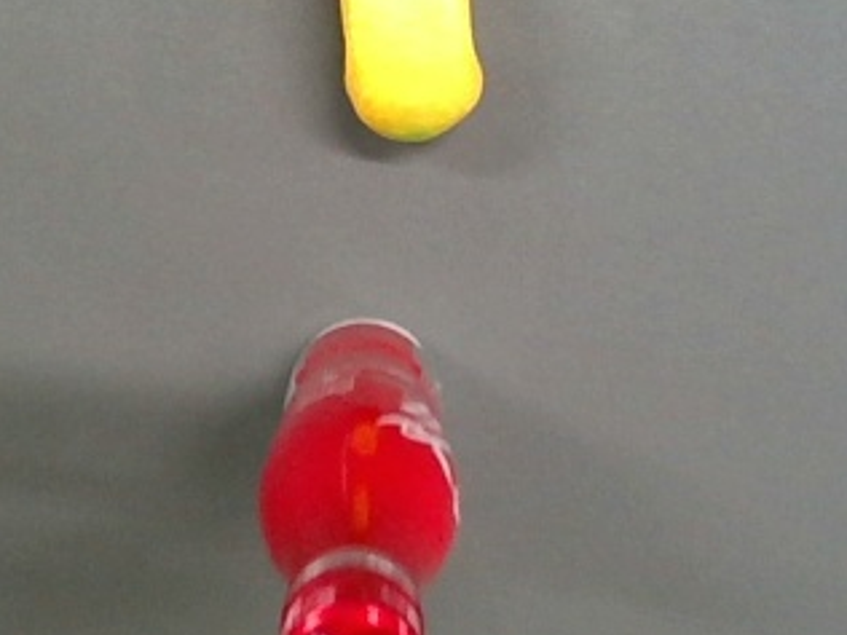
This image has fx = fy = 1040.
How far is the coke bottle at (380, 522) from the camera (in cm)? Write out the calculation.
Actual size ≈ 4.3 cm
Opposite edges: (261, 522), (457, 522)
Size in the image = 457 − 261 = 196 px
Depth = focal length × actual size ÷ size in the image = 1040 × 4.3 ÷ 196 = 22.8 cm
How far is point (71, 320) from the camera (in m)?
0.361
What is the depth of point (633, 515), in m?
0.378
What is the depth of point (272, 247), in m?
0.356
